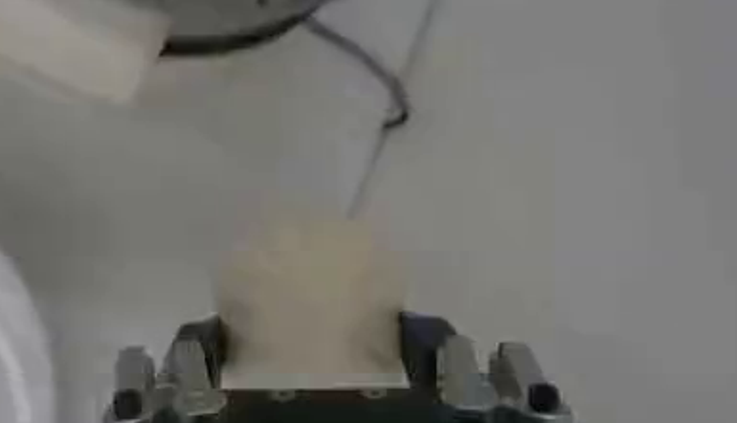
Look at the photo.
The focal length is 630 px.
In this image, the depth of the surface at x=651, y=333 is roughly 75.8 cm.
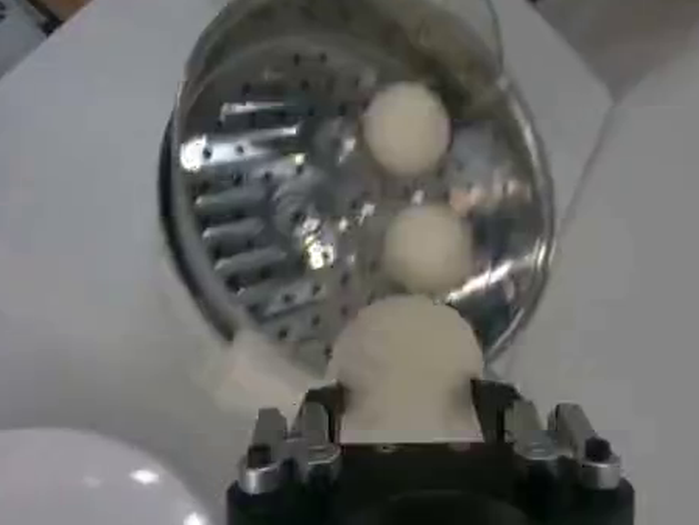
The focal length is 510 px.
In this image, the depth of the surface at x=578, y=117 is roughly 76.3 cm.
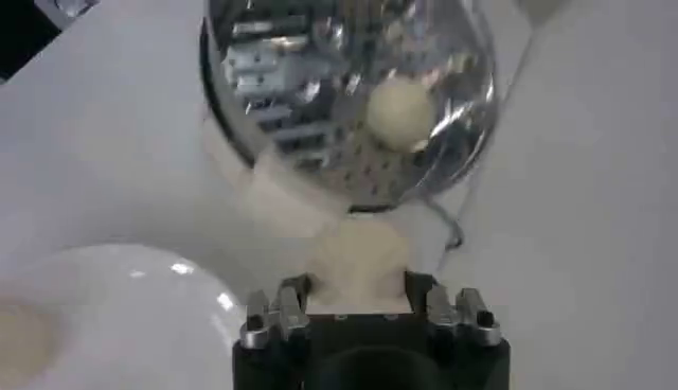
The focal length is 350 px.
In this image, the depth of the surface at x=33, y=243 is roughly 35.9 cm.
